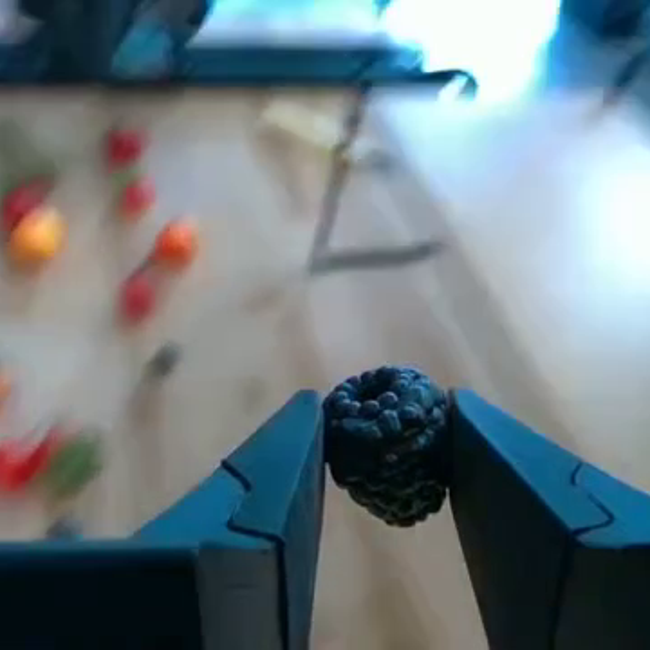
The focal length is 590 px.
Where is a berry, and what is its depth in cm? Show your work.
Pixel: (347, 454)
Endpoints: (388, 367), (388, 524)
Apparent size = 524 − 367 = 157 px
Real size ≈ 2.7 cm
Distance from the camera = focal length × real size ÷ apparent size = 590 × 2.7 ÷ 157 = 10.1 cm
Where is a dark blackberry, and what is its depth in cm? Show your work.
Pixel: (389, 443)
Endpoints: (388, 367), (388, 524)
Apparent size = 524 − 367 = 157 px
Real size ≈ 2.7 cm
Distance from the camera = focal length × real size ÷ apparent size = 590 × 2.7 ÷ 157 = 10.1 cm
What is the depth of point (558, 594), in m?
0.065
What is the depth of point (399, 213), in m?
0.526
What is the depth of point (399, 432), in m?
0.097
